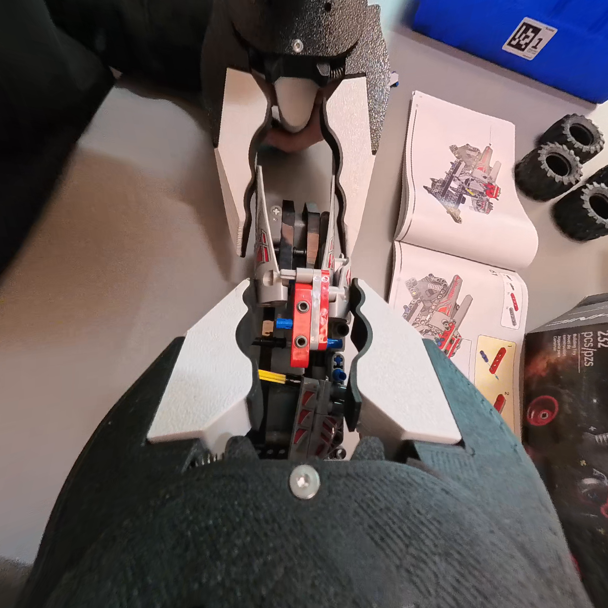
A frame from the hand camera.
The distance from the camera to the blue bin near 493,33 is 29.7cm.
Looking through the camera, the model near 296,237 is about 16.2cm away.
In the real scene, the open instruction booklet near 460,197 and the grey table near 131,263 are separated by 29.8cm, point to point.
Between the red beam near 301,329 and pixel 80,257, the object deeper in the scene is pixel 80,257.
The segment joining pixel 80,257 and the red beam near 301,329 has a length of 19.7cm.
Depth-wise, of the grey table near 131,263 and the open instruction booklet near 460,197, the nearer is the grey table.
